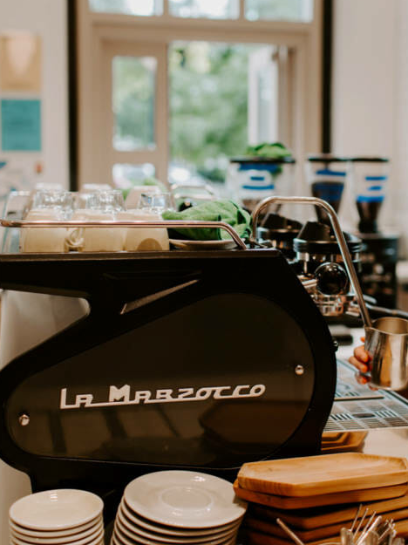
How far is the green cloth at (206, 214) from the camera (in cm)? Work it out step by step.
Edge pixels: (164, 219), (249, 215)
Actual size ≈ 15.0 cm
Apparent size = √((249 − 164)² + (219 − 215)²) = 85 px
Focal length ≈ 700 px
Distance from the camera = focal length × actual size ÷ apparent size = 700 × 15.0 ÷ 85 = 123.5 cm
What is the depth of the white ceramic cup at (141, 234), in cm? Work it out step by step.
Edge pixels: (119, 213), (169, 249)
Actual size ≈ 9.9 cm
Apparent size = √((169 − 119)² + (249 − 213)²) = 62 px
Distance from the camera = focal length × actual size ÷ apparent size = 700 × 9.9 ÷ 62 = 111.8 cm
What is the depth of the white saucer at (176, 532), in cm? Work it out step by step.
Edge pixels: (114, 521), (239, 528)
Actual size ≈ 16.0 cm
Apparent size = √((239 − 114)² + (528 − 521)²) = 125 px
Distance from the camera = focal length × actual size ÷ apparent size = 700 × 16.0 ÷ 125 = 89.6 cm
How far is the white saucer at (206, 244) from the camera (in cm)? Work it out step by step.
Edge pixels: (169, 244), (236, 245)
Actual size ≈ 10.4 cm
Apparent size = √((236 − 169)² + (245 − 244)²) = 67 px
Distance from the camera = focal length × actual size ÷ apparent size = 700 × 10.4 ÷ 67 = 108.7 cm
